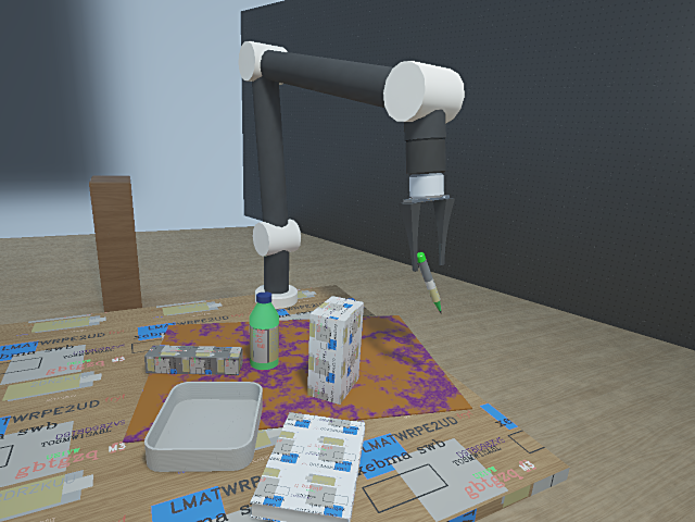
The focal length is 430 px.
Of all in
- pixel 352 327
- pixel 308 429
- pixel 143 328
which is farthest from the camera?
pixel 143 328

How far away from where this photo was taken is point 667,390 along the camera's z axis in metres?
2.221

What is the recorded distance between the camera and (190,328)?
1007 mm

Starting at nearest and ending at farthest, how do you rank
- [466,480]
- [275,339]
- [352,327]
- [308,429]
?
[466,480] → [308,429] → [352,327] → [275,339]

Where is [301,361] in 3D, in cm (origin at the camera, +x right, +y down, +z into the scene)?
(-9.6, 20.8, 89.3)

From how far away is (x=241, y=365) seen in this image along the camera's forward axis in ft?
2.823

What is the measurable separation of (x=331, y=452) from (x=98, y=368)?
51.5cm

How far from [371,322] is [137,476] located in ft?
2.070

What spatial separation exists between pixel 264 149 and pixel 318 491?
2.605 ft

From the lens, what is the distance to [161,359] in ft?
2.667

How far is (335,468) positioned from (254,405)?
0.214 meters

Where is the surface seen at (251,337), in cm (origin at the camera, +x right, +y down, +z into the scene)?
(-18.8, 15.0, 84.4)

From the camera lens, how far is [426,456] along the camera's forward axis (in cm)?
65.3

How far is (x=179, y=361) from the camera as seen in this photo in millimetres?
816

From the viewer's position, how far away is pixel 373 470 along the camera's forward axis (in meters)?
0.620

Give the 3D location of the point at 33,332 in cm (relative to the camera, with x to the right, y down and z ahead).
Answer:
(-69.8, 15.8, 95.7)

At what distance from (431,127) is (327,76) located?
272mm

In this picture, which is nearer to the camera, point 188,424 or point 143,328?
point 188,424

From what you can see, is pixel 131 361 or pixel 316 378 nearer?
pixel 316 378

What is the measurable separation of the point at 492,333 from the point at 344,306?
2.238m

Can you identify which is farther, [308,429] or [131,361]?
[131,361]

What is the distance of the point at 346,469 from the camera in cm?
58.4

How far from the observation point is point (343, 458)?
1.977 feet
